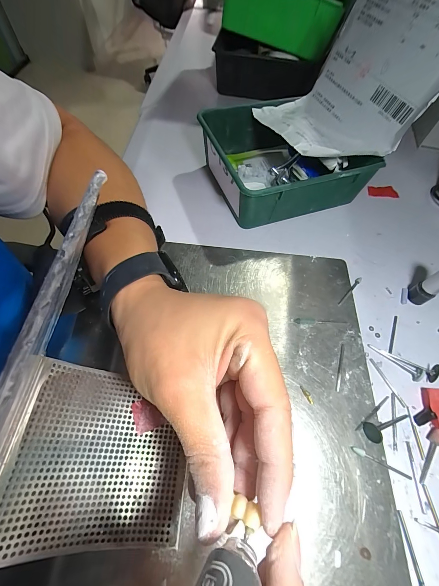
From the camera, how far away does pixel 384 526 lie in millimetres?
178

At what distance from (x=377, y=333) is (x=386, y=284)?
0.206ft

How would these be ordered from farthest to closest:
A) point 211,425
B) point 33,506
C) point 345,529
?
point 345,529 → point 33,506 → point 211,425

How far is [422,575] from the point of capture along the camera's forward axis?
0.549ft

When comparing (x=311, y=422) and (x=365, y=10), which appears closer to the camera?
(x=311, y=422)

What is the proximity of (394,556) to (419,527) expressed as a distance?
0.091 ft

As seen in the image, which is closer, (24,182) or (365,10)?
(24,182)

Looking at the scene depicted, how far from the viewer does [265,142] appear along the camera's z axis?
36.2 cm

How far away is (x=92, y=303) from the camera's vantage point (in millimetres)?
250

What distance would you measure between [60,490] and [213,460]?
106 millimetres

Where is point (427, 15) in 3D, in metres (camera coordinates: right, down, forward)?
(0.173, -0.231, 0.215)

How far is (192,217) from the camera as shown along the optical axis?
0.312 m

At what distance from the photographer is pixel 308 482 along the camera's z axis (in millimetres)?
187

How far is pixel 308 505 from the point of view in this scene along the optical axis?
0.181 m

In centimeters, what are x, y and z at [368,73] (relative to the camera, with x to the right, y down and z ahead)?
(15.2, -22.3, 26.3)

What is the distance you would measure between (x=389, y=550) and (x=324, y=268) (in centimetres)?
22.8

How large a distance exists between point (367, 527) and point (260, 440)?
142mm

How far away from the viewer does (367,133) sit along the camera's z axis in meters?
0.266

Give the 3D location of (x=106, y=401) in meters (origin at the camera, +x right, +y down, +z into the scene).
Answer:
(-0.080, 0.077, 0.183)

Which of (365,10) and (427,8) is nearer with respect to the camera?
(427,8)

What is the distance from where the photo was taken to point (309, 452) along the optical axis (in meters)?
0.196

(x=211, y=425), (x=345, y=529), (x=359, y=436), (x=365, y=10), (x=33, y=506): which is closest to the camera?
(x=211, y=425)

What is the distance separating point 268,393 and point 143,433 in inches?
4.67
